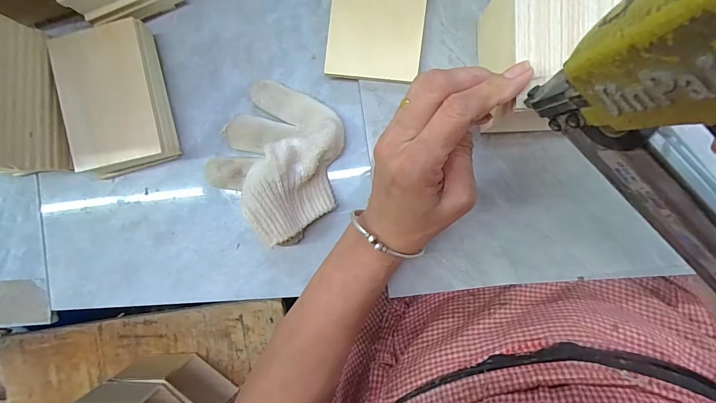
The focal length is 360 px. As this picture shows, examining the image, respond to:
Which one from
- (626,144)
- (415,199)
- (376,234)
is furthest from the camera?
(376,234)

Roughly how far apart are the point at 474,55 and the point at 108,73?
28.8cm

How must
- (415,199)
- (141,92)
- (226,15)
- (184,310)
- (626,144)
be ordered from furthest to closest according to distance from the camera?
(184,310) → (226,15) → (141,92) → (415,199) → (626,144)

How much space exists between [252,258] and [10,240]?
235mm

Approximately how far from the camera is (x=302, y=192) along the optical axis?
0.288m

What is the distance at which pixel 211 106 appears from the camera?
0.307 m

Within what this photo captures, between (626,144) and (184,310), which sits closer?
(626,144)

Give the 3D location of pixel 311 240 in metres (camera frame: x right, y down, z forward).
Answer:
(-0.040, 0.033, 0.304)

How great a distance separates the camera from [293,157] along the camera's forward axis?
0.881 feet

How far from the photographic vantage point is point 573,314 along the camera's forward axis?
0.283 meters

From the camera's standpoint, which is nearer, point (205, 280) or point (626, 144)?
point (626, 144)

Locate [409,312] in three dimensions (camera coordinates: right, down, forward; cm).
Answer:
(4.9, 10.6, 33.9)

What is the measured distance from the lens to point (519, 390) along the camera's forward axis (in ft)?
0.787

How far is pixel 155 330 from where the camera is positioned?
57.4cm

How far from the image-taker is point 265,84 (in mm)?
295

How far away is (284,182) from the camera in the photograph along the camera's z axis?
271mm

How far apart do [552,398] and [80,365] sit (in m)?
0.714

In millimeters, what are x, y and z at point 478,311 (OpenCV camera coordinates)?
(104, 96, 312)

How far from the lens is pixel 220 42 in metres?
0.304

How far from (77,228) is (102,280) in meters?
0.054

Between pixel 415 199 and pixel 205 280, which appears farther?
pixel 205 280

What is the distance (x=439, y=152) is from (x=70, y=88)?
0.973 feet

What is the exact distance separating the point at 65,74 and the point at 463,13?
0.320 metres
